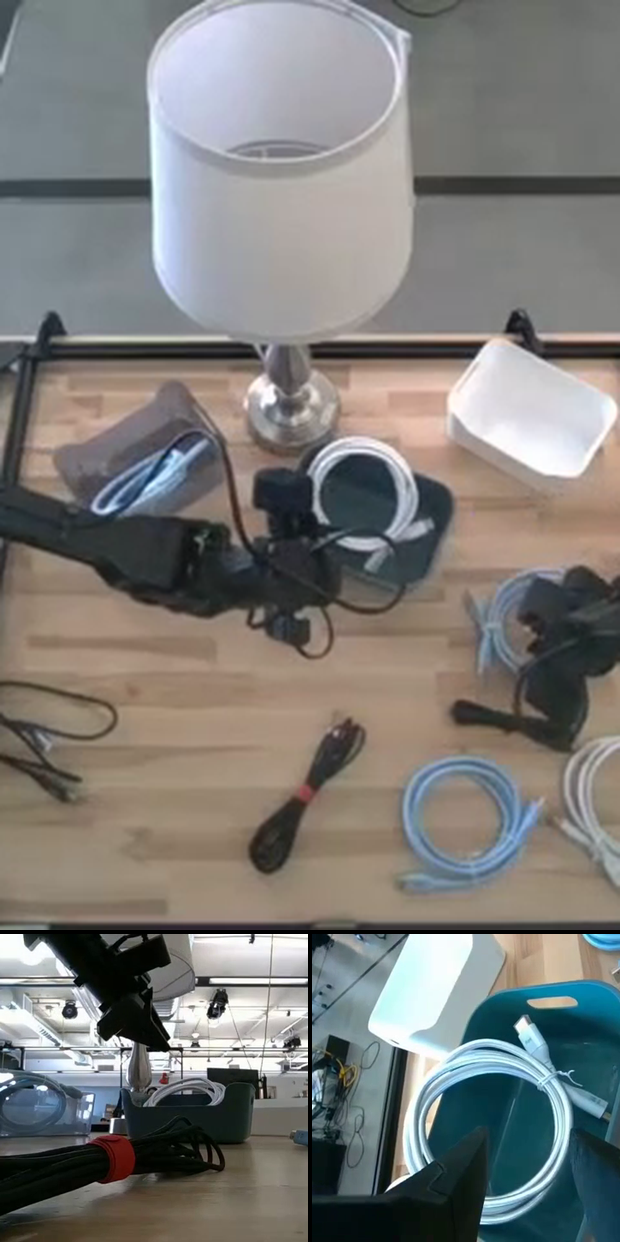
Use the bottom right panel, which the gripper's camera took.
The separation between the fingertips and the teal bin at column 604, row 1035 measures 6.5 in.
